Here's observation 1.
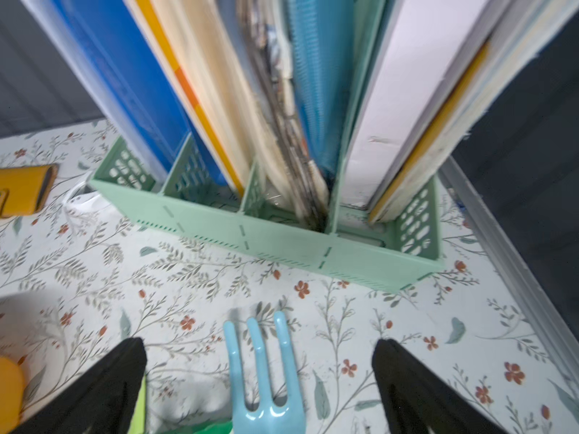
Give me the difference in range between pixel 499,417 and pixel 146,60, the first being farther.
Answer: 54 millimetres.
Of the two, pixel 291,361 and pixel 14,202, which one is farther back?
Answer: Pixel 14,202.
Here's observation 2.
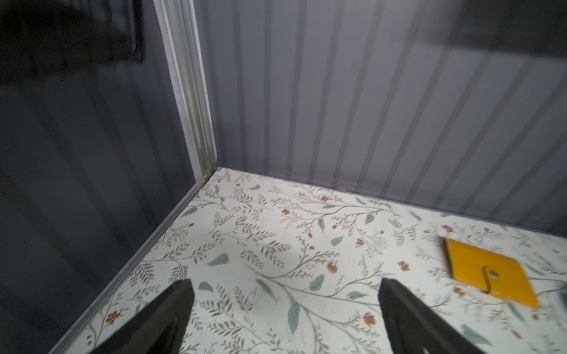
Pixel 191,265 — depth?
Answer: 295 millimetres.
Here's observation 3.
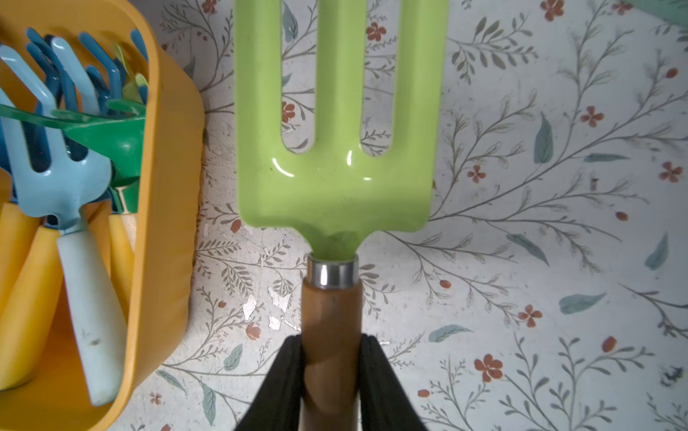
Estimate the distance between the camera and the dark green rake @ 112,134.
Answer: 159 millimetres.
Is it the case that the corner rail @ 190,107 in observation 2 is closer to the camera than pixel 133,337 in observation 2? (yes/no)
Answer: No.
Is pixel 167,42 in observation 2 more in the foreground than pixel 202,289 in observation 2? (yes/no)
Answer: No.
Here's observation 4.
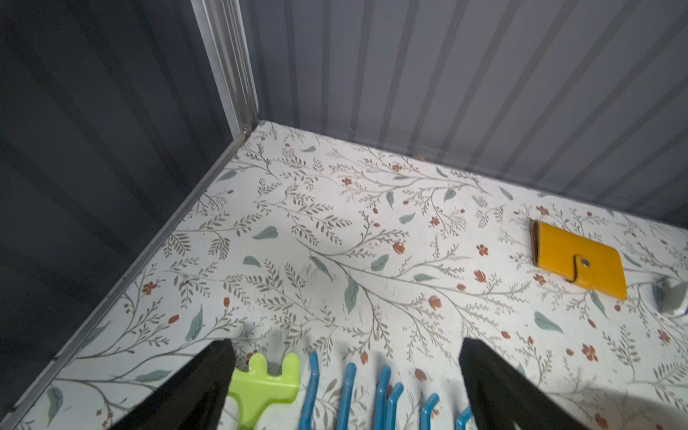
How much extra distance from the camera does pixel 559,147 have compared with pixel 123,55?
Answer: 127 millimetres.
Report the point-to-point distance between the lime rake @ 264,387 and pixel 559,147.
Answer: 509 millimetres.
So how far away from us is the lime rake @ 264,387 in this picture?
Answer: 212 millimetres.
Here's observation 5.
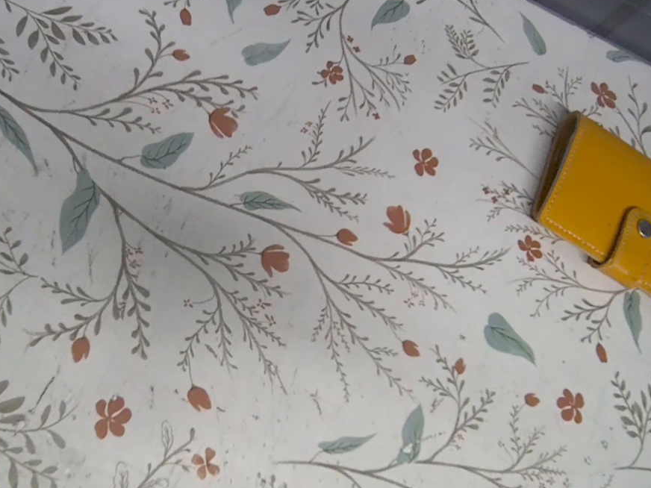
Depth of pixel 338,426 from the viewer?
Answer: 241 millimetres.
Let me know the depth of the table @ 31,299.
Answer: 198 millimetres.
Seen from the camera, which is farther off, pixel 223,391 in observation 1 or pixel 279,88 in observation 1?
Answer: Pixel 223,391 in observation 1.
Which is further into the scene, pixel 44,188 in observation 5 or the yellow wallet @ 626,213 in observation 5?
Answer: The yellow wallet @ 626,213 in observation 5.
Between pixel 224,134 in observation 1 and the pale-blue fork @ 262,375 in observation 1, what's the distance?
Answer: 219 millimetres.
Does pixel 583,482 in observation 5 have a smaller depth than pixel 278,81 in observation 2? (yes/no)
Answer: Yes.
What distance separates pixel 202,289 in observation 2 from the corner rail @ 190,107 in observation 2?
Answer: 325 millimetres.
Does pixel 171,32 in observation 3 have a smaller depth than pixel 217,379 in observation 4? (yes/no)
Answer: No.
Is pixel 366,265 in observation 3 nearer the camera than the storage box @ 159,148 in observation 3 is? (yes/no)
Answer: No.
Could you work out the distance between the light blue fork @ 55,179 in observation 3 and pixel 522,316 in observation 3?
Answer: 344 millimetres.
